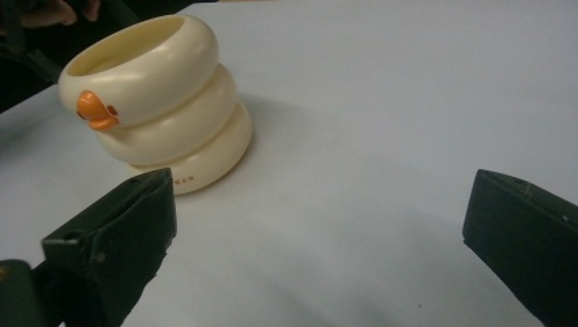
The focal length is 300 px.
Quick one: the holder seen at (160, 102) or pixel (15, 75), which is farther out from the camera?
The farther one is pixel (15, 75).
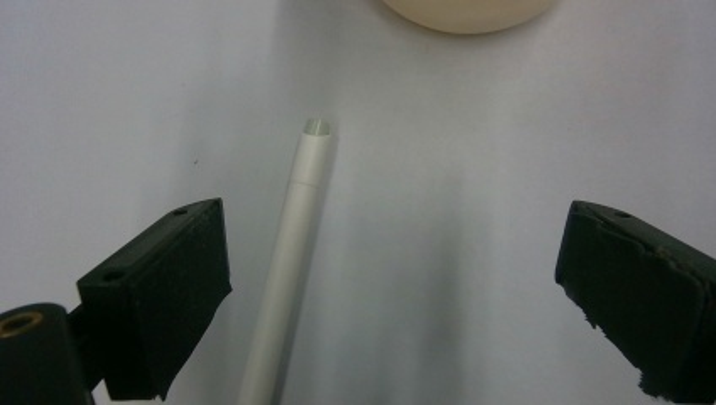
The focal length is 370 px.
Quick one: pixel (314, 44) or pixel (164, 275), which is farther out from the camera?
The farther one is pixel (314, 44).
